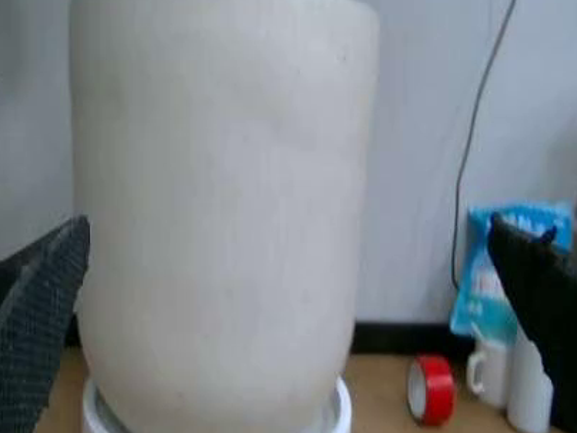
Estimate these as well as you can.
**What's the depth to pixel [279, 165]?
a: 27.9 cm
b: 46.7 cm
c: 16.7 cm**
b

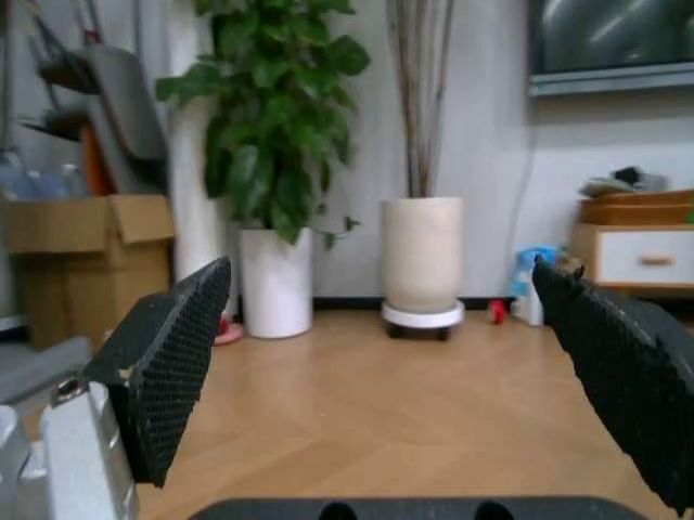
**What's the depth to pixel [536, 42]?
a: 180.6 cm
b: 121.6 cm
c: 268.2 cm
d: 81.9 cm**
a

